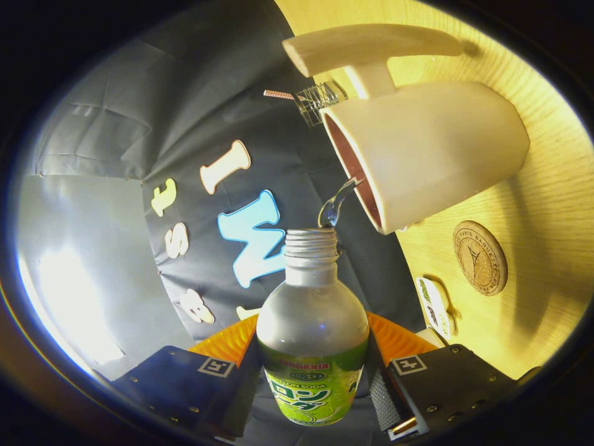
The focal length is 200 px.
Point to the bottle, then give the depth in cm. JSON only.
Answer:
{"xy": [312, 334], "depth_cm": 8.2}

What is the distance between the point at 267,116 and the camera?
75.3cm

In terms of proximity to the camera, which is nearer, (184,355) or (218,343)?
(184,355)

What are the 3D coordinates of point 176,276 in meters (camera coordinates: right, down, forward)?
(-0.662, 0.321, 0.930)

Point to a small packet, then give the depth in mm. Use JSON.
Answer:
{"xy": [434, 306], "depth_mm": 244}

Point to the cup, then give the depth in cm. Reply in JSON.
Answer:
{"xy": [431, 148], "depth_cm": 4.6}

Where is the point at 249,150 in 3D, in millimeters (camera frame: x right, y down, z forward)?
(-201, -339, 772)

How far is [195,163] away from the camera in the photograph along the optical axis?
893 millimetres

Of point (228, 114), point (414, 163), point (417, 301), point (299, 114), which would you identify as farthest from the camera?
point (228, 114)

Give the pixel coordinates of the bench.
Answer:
[555, 204]

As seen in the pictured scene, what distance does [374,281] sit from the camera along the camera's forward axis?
592 mm

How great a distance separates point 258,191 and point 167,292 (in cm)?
91.4

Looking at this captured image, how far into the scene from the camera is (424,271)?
0.280m

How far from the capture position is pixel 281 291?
102 millimetres

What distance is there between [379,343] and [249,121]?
95.8 cm

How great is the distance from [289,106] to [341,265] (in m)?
0.742

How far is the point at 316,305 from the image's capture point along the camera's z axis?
3.55 inches

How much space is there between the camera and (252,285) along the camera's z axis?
745mm

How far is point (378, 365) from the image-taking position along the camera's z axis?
66 mm

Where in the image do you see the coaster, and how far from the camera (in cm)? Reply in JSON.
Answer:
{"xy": [481, 258], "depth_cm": 9.9}

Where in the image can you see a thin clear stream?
(336, 204)

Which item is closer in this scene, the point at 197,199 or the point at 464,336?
the point at 464,336
